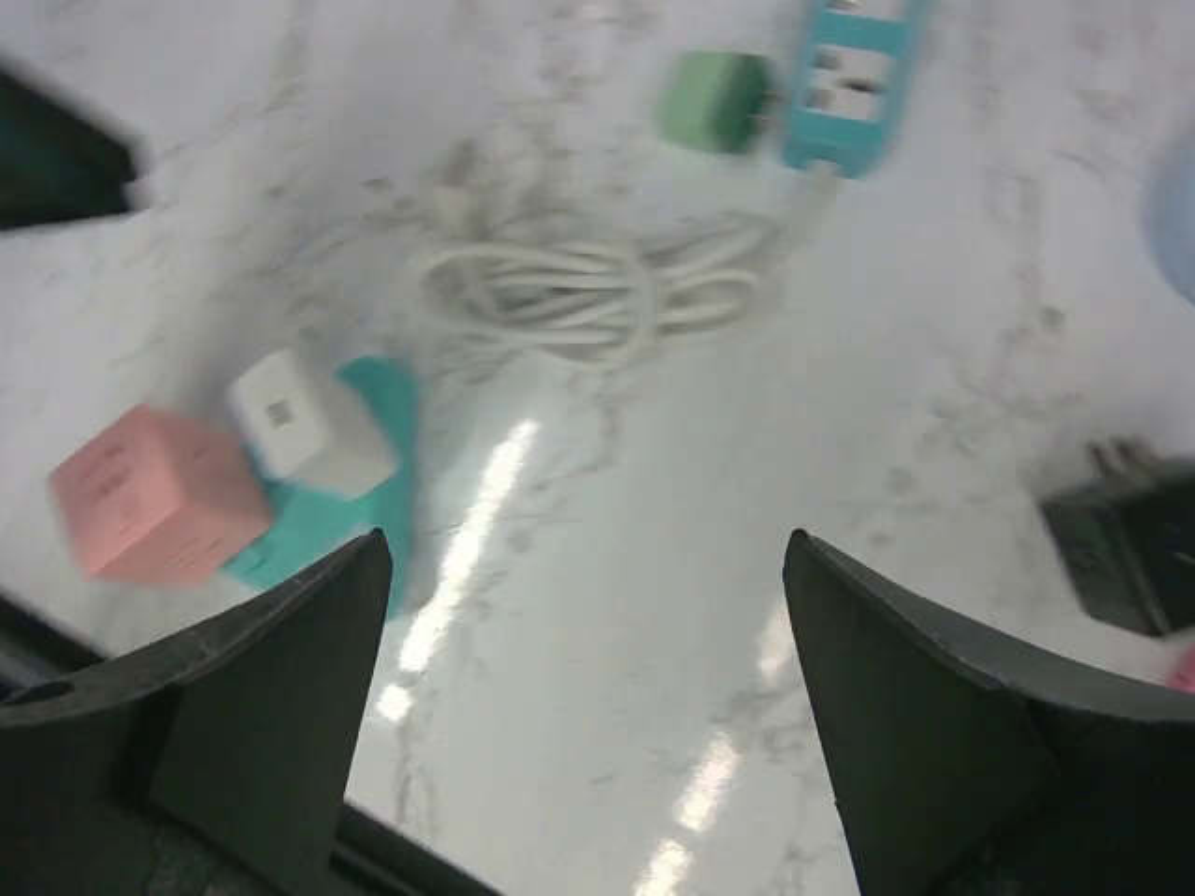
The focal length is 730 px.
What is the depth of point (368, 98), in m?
0.41
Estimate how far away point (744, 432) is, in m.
0.37
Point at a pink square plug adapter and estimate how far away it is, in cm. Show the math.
Pixel: (159, 499)
Edges: (78, 562), (238, 440)
Apparent size = sqrt((238 - 78)**2 + (562 - 440)**2) = 201 px
Actual size ~ 9.0 cm
Distance from the camera = focal length * actual size / apparent size = 730 * 9.0 / 201 = 32.7 cm
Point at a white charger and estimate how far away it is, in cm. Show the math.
Pixel: (312, 430)
Edges: (264, 358), (354, 497)
Apparent size = sqrt((354 - 264)**2 + (497 - 358)**2) = 166 px
Actual size ~ 7.5 cm
Distance from the camera = focal length * actual size / apparent size = 730 * 7.5 / 166 = 33.0 cm
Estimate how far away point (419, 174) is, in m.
0.40
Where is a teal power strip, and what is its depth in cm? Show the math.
Pixel: (856, 64)
Edges: (799, 68), (906, 94)
Apparent size = sqrt((906 - 799)**2 + (94 - 68)**2) = 110 px
Actual size ~ 5.1 cm
Distance from the camera = focal length * actual size / apparent size = 730 * 5.1 / 110 = 33.8 cm
